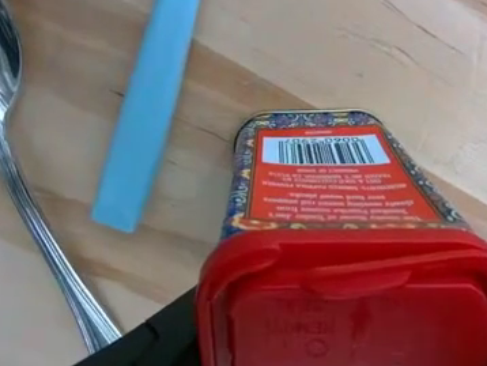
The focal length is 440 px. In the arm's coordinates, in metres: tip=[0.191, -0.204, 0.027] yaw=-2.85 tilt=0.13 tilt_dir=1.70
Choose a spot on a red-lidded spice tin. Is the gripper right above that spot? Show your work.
Red-lidded spice tin: pixel (340, 215)
Going straight down, the gripper lands at: (327, 282)
Offset right in the image ~ 0.000 m
Offset up in the image ~ 0.034 m
Image right, in the arm's axes = (cos(yaw), sin(yaw)) = (cos(-2.85), sin(-2.85)) = (-0.958, -0.287)
Image up, in the arm's axes = (-sin(yaw), cos(yaw)) = (0.287, -0.958)
Move = offset right * image right + offset up * image up = 0.000 * (-0.958, -0.287) + 0.034 * (0.287, -0.958) = (0.010, -0.033) m
New position = tip + move = (0.191, -0.204) + (0.010, -0.033) = (0.201, -0.237) m
Distance to move = sqrt(0.010**2 + (-0.033)**2) = 0.034 m
Lined up (within 0.02 m)? 0.034 >= 0.02, so no
